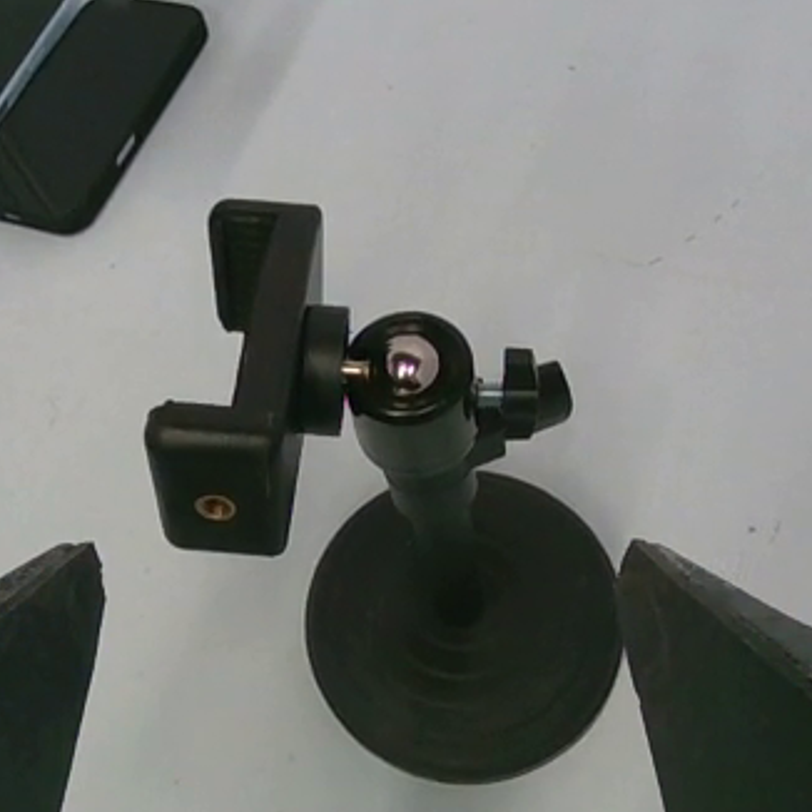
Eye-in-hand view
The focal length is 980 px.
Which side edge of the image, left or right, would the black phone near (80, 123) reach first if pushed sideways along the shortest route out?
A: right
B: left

B

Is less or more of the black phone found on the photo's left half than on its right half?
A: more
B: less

A

